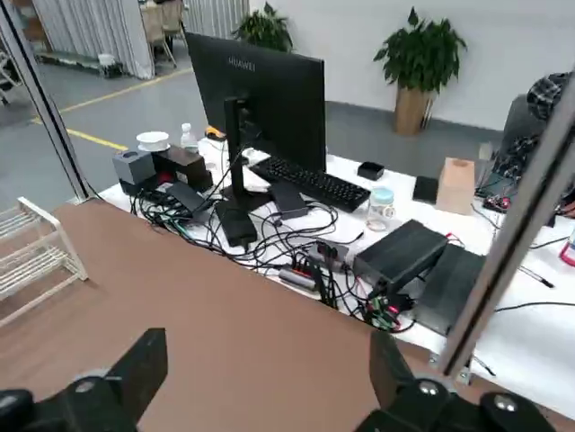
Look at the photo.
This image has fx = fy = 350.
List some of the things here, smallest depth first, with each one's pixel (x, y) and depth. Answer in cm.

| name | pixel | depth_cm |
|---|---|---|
| white wire rack | [48, 248] | 80.9 |
| black computer monitor | [271, 102] | 93.9 |
| clear plastic jar | [381, 210] | 98.6 |
| black power adapter | [238, 229] | 98.9 |
| black power adapter | [189, 197] | 106.3 |
| brown cardboard box | [455, 191] | 107.4 |
| black power adapter | [289, 202] | 111.2 |
| gray box | [134, 167] | 112.0 |
| black keyboard | [328, 189] | 117.6 |
| white plastic bottle | [188, 141] | 124.5 |
| green potted plant | [421, 58] | 285.1 |

